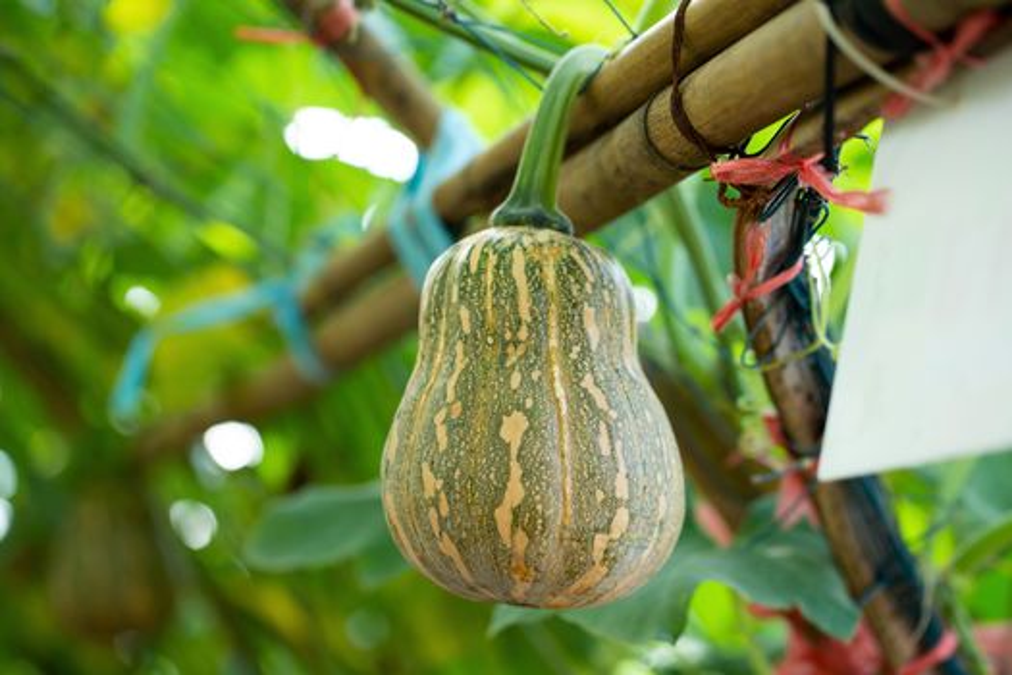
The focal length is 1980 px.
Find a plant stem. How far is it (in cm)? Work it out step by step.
Location: (548, 147)
Endpoints: (523, 224), (581, 47)
Span in pixels = √((581 − 523)² + (224 − 47)²) = 186 px
Actual span ≈ 7.3 cm
Depth = focal length × actual span / span in pixels = 1980 × 7.3 / 186 = 77.7 cm
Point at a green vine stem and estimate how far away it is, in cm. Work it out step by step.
Location: (704, 280)
Endpoints: (675, 188), (741, 394)
Span in pixels = √((741 − 675)² + (394 − 188)²) = 216 px
Actual span ≈ 10.8 cm
Depth = focal length × actual span / span in pixels = 1980 × 10.8 / 216 = 99.0 cm
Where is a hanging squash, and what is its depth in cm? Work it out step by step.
Location: (532, 405)
Endpoints: (536, 606), (559, 62)
Span in pixels = √((559 − 536)² + (606 − 62)²) = 544 px
Actual span ≈ 20.9 cm
Depth = focal length × actual span / span in pixels = 1980 × 20.9 / 544 = 76.1 cm
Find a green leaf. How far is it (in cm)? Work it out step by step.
Location: (733, 567)
Endpoints: (490, 625), (837, 575)
Span in pixels = √((837 − 490)² + (625 − 575)²) = 351 px
Actual span ≈ 16.7 cm
Depth = focal length × actual span / span in pixels = 1980 × 16.7 / 351 = 94.2 cm
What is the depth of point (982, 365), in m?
0.607
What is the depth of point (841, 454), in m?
0.643
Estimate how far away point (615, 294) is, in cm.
79.8
